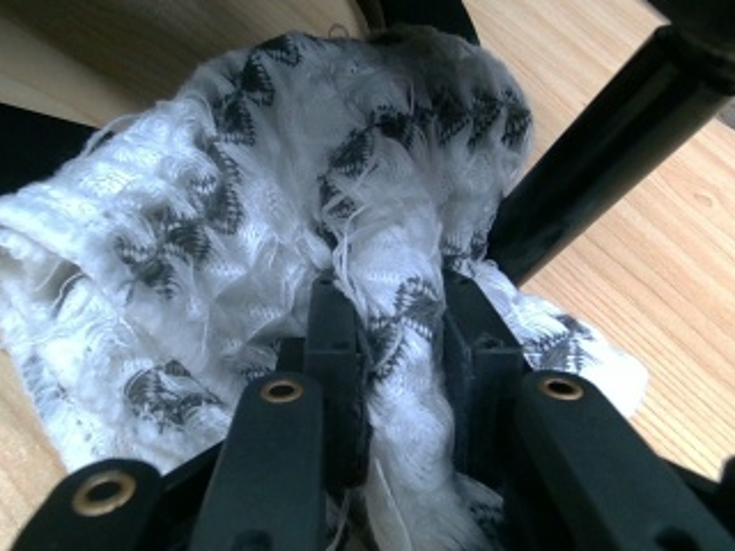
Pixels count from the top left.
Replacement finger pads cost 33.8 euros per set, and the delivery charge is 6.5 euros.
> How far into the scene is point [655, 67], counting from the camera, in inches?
3 inches
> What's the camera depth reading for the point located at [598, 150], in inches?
4 inches
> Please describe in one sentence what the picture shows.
A black gripper holds a crumpled white fabric with dark patterned markings above a light wood-grain surface, with black bars nearby.
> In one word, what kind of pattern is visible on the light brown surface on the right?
Woodgrain
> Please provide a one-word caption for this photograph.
Gripping
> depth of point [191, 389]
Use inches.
3 inches
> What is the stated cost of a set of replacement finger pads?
33.8 euros per set
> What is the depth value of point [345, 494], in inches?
3 inches
